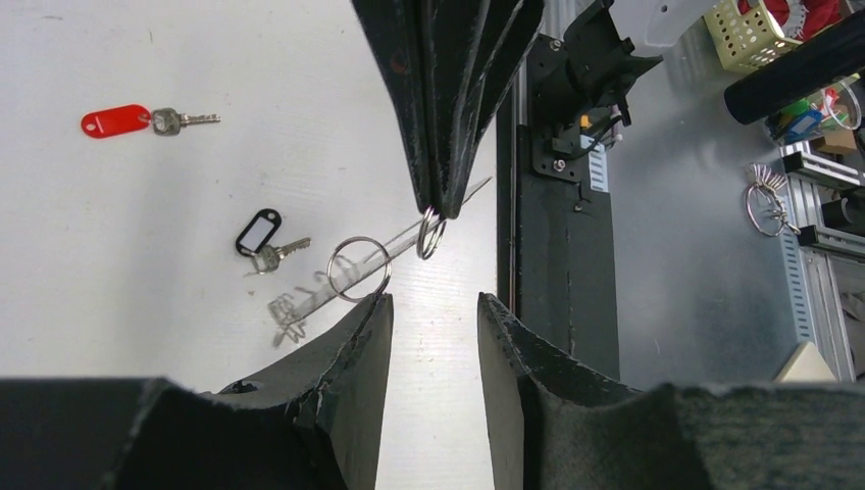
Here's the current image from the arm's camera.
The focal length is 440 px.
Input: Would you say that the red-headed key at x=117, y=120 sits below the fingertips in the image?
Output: No
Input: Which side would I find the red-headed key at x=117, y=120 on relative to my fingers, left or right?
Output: Left
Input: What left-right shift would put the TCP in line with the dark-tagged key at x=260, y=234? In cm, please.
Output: Left by 15.2 centimeters
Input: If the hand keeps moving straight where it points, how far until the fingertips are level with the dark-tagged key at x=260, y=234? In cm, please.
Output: Around 16.9 centimeters
